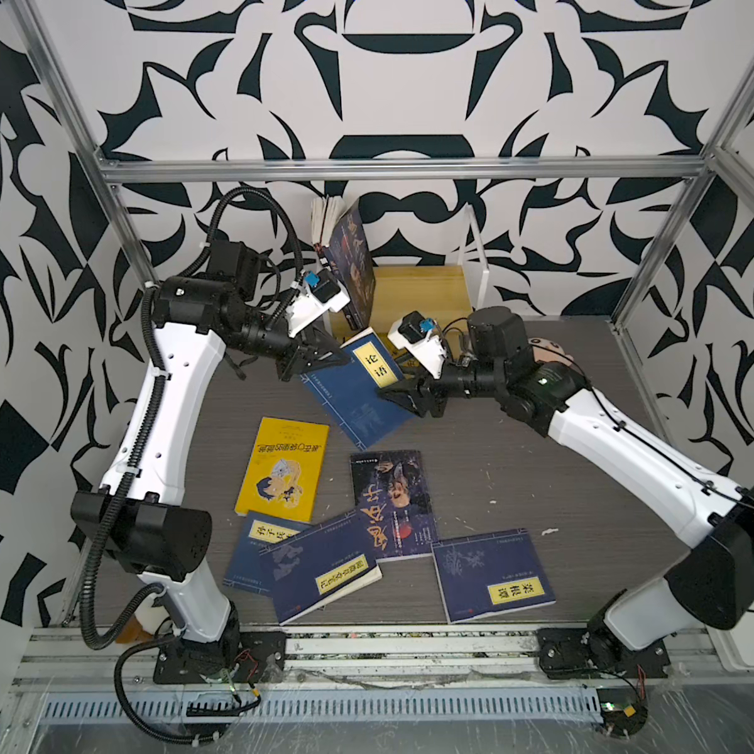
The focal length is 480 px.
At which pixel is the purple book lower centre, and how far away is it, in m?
(393, 501), 0.913 m
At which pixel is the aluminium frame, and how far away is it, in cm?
(709, 163), 93.1 cm
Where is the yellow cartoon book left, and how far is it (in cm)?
(283, 475), 94.6 cm
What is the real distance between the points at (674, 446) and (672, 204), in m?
0.533
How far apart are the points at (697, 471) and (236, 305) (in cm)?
51.3
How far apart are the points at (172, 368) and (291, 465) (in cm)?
51.4
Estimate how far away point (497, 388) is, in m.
0.593
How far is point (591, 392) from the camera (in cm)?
54.8
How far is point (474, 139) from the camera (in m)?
0.936
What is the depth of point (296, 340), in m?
0.609
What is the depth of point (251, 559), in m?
0.849
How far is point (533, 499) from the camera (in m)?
0.932
